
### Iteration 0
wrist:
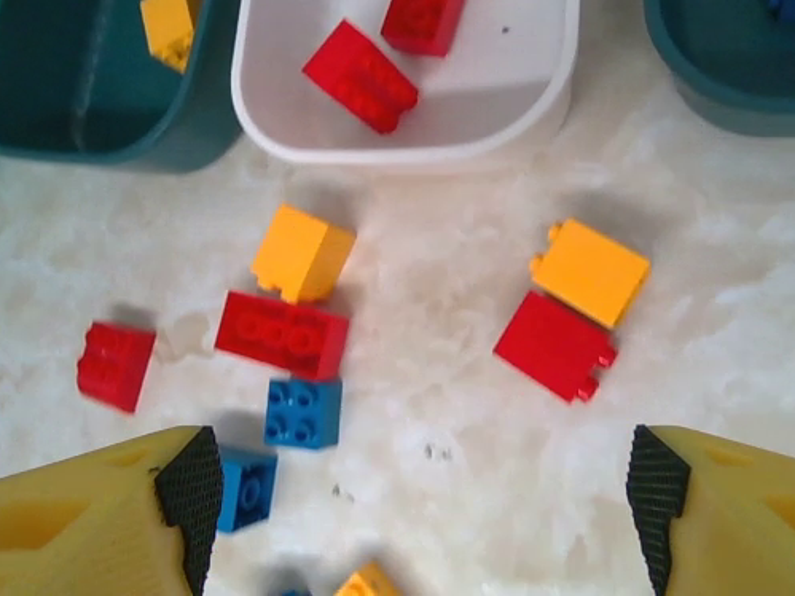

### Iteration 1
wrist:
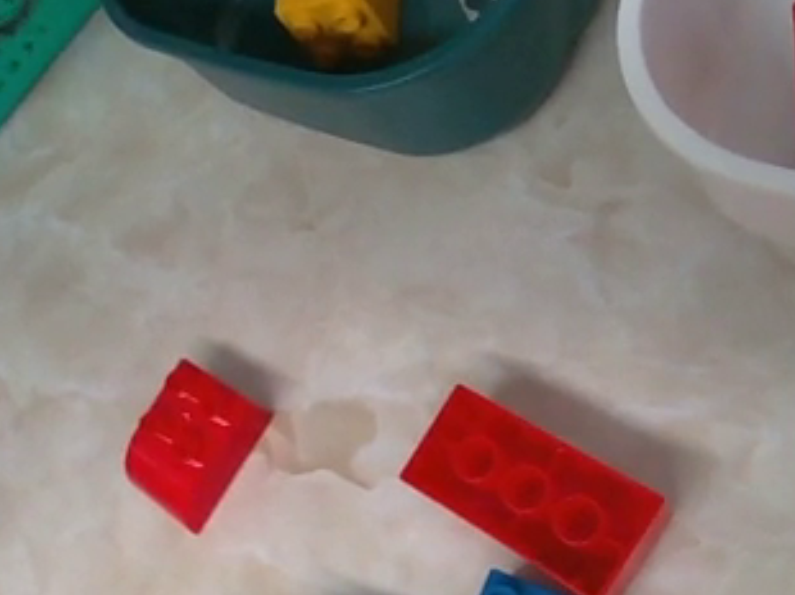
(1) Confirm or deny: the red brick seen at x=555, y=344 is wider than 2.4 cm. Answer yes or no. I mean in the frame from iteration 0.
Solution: Yes.
